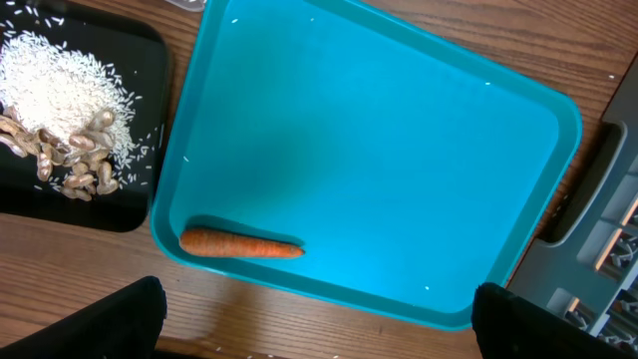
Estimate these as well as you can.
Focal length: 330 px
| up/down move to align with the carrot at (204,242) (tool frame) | down: 13.0 centimeters |
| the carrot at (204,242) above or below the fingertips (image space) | above |
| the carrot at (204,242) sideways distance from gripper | left: 11.7 centimeters |
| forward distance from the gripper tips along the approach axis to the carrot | 19.7 centimeters |
